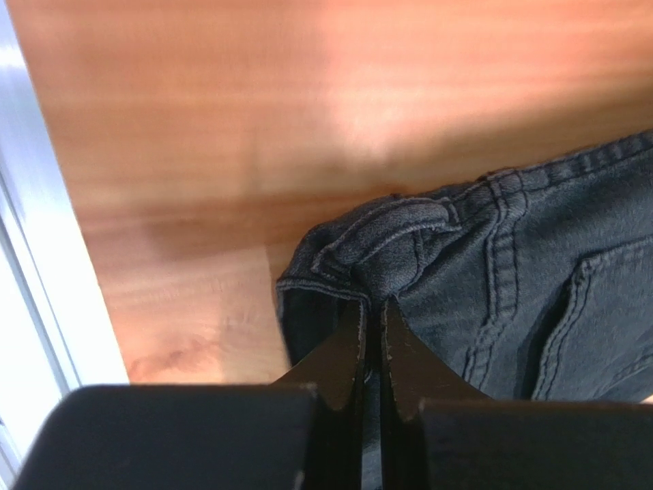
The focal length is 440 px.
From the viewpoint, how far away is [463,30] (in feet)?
0.520

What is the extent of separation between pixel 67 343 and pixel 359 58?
0.477 ft

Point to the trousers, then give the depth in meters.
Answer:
(570, 265), 0.166 meters

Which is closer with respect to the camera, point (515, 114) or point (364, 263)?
point (364, 263)

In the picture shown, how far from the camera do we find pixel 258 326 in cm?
18.5

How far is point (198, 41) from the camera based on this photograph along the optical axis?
0.137m

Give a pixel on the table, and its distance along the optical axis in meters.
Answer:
(396, 102), 0.163 meters

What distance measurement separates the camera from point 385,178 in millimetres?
174

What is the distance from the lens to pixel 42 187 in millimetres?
143

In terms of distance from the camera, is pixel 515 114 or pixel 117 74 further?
pixel 515 114

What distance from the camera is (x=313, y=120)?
157 mm

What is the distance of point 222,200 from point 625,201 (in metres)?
0.154

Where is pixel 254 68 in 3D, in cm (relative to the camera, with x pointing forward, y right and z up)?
(14.4, -2.2, 5.6)

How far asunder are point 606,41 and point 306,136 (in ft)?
0.458

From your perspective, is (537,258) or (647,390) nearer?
(537,258)

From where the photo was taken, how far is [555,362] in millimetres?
186

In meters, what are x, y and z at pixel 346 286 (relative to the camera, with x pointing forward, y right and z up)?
(0.145, 0.007, -0.014)

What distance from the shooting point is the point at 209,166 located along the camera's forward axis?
15.3cm

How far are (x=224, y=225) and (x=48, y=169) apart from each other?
54 mm
